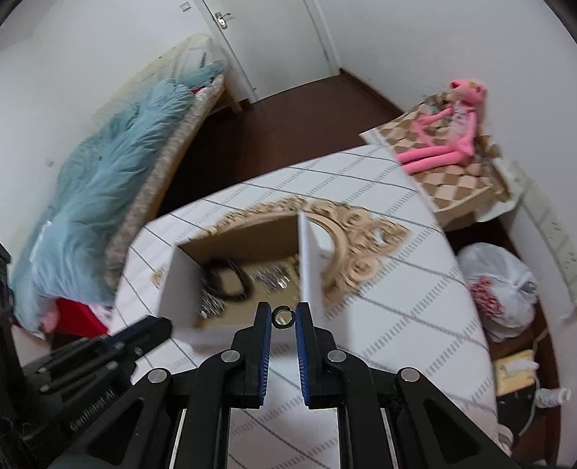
farther target (the spot at pixel [335, 327], the spot at pixel [87, 199]) = the spot at pixel [87, 199]
dist the spot at pixel [326, 390] to the spot at pixel [204, 242] = 257 millimetres
distance from camera to the spot at pixel [326, 390] = 64 millimetres
the spot at pixel [314, 250] distance from lens = 254 millimetres
the spot at pixel [351, 56] observed depth = 1454 millimetres
nearer to lens (the spot at pixel [204, 242] / the spot at pixel [447, 341]) = the spot at pixel [447, 341]
